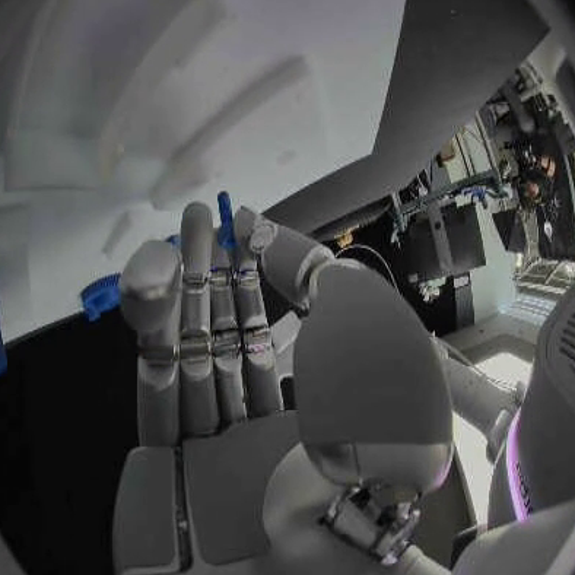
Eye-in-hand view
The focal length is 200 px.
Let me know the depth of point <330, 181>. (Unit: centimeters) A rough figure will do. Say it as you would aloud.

Twenty-five centimetres

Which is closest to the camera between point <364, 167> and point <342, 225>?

Point <364, 167>

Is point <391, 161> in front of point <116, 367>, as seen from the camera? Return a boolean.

True

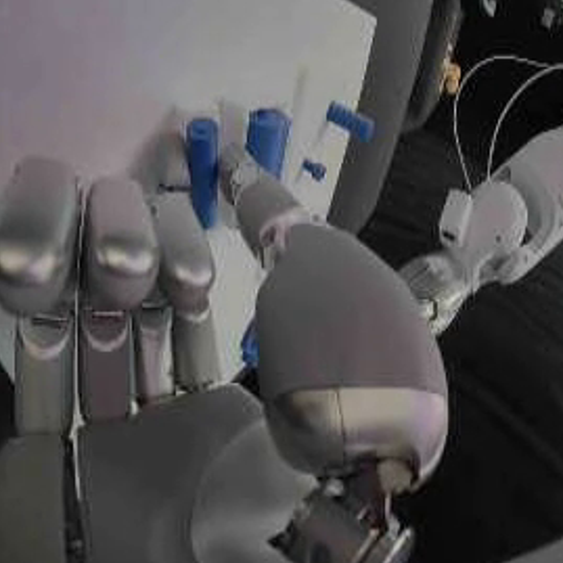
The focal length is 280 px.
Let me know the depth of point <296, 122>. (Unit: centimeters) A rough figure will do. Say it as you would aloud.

Twenty centimetres

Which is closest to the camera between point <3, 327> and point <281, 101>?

Point <3, 327>

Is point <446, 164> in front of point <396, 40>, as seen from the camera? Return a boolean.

False

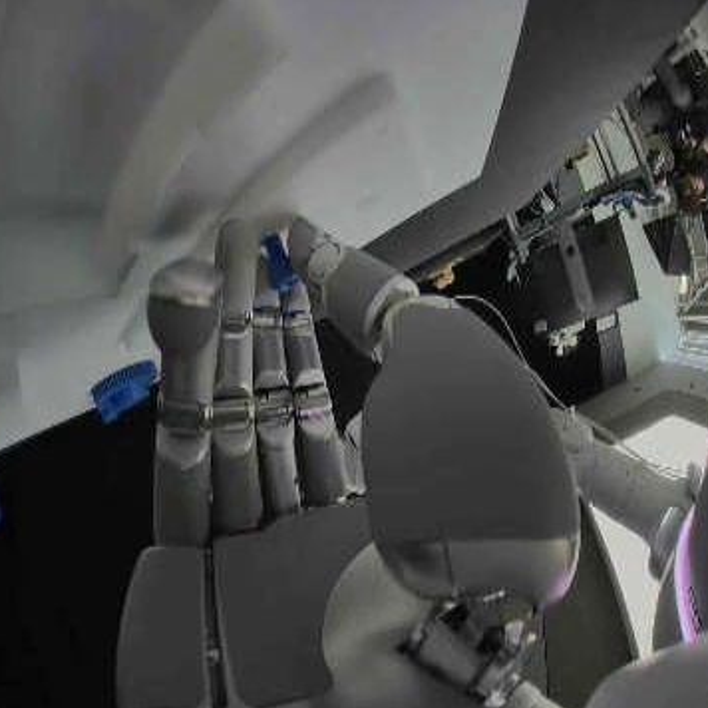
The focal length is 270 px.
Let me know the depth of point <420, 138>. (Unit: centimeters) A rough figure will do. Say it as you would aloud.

Ten centimetres

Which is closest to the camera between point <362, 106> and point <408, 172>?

Point <362, 106>

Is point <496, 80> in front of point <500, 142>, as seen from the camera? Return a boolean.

True

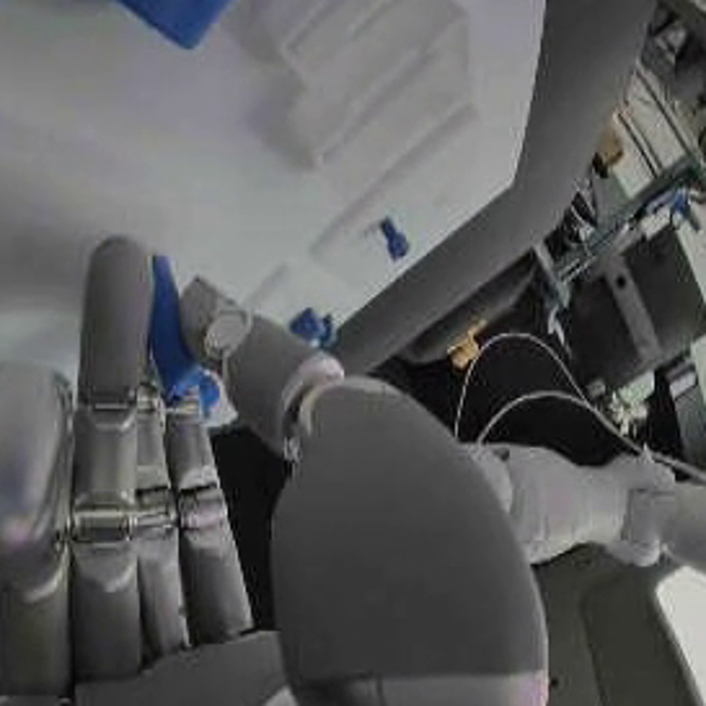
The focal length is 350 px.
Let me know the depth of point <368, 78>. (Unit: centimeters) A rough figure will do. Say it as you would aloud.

Twelve centimetres

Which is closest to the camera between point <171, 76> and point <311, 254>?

Point <171, 76>

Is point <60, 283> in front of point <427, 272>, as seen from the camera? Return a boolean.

True

